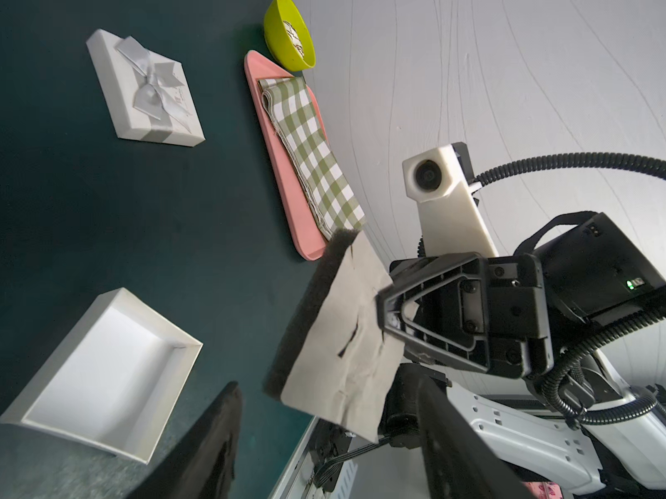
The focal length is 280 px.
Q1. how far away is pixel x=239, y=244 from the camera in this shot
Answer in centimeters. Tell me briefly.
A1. Pixel x=239, y=244 has a depth from the camera of 31.2 cm.

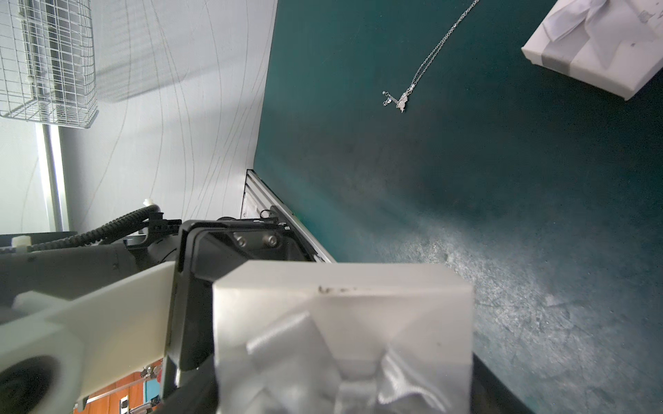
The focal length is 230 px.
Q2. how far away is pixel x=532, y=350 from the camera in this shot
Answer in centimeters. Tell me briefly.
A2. Pixel x=532, y=350 has a depth from the camera of 20.5 cm.

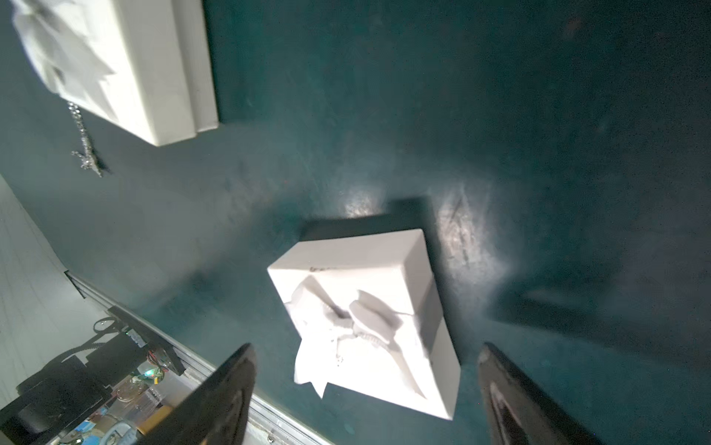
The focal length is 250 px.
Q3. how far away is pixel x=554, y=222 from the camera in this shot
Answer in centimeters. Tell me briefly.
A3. Pixel x=554, y=222 has a depth from the camera of 8.1 cm.

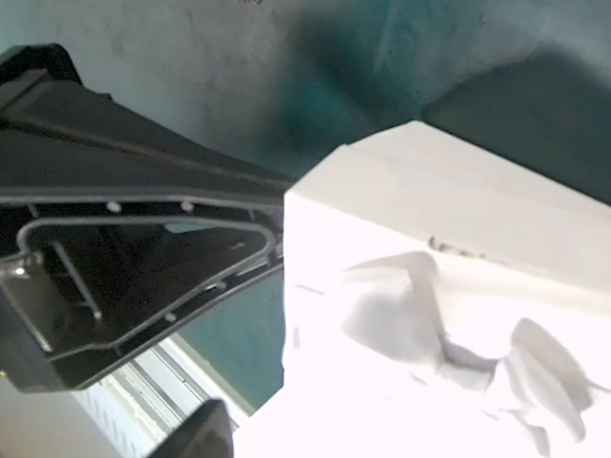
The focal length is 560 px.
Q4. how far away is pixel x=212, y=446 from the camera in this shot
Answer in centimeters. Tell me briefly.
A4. Pixel x=212, y=446 has a depth from the camera of 10.5 cm.

